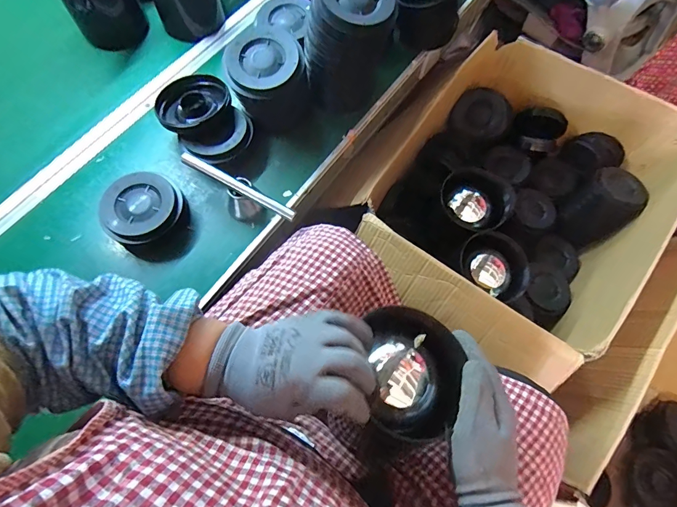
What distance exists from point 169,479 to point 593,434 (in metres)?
0.637

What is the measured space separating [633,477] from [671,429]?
0.139 meters

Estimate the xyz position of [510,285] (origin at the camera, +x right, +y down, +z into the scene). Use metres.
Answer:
(0.312, 0.058, 0.688)

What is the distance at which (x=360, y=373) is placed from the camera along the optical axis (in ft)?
1.025

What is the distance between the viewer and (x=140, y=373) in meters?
0.286

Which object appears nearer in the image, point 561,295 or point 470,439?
point 470,439

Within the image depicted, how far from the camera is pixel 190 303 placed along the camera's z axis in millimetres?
318

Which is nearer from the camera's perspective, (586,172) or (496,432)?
(496,432)

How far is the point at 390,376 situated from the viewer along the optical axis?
1.268ft

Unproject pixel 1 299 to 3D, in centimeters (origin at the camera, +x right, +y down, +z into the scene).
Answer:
(-24.7, 3.4, 27.7)

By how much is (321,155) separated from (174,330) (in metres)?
0.452

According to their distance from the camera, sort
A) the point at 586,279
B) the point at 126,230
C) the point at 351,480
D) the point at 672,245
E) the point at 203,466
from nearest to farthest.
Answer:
the point at 203,466, the point at 351,480, the point at 126,230, the point at 672,245, the point at 586,279

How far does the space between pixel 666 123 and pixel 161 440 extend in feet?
3.561

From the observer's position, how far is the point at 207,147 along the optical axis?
613 mm

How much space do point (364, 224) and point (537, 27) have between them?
106.5 cm

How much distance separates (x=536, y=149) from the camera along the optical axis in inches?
37.60

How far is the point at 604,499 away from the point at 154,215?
41.49 inches

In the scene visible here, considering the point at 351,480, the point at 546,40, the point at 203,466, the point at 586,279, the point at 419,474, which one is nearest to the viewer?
the point at 203,466

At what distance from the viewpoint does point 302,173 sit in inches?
25.87

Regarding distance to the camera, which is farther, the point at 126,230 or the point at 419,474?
the point at 126,230

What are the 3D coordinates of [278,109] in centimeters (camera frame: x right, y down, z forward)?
(-10.6, -25.4, 66.7)

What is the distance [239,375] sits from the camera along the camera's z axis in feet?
1.005

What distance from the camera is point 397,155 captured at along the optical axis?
2.375 feet
